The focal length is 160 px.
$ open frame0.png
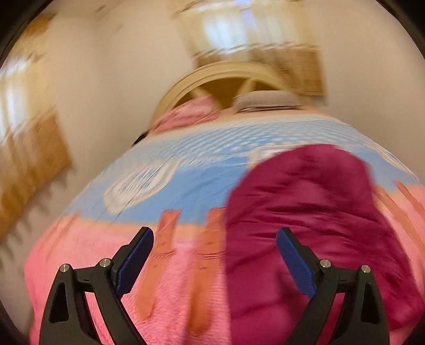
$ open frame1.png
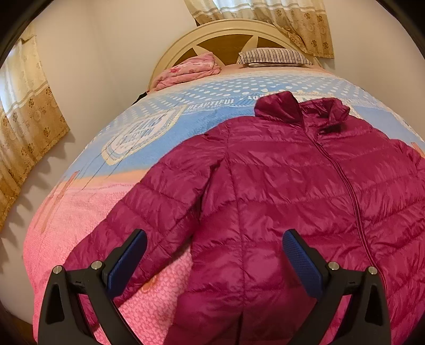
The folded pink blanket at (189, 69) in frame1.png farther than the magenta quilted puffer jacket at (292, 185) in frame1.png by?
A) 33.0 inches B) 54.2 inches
A
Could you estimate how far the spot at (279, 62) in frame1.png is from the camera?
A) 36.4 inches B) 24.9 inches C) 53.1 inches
A
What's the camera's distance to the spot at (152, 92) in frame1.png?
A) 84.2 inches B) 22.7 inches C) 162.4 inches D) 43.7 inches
D
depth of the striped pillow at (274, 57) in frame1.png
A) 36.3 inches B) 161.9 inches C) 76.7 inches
A
